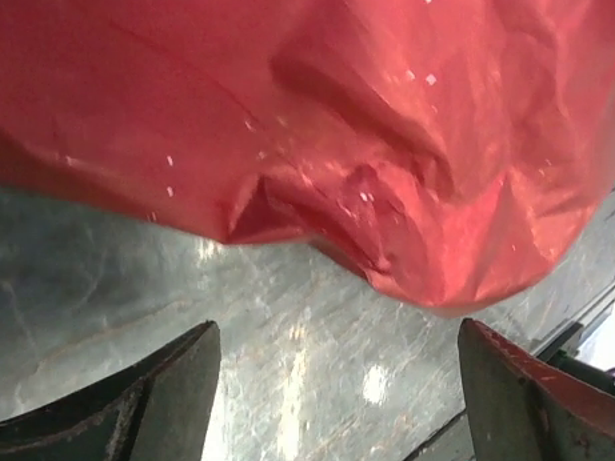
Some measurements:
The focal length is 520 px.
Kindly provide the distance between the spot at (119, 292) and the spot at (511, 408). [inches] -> 4.1 inches
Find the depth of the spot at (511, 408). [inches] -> 3.9 inches
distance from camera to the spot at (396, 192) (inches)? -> 6.1 inches
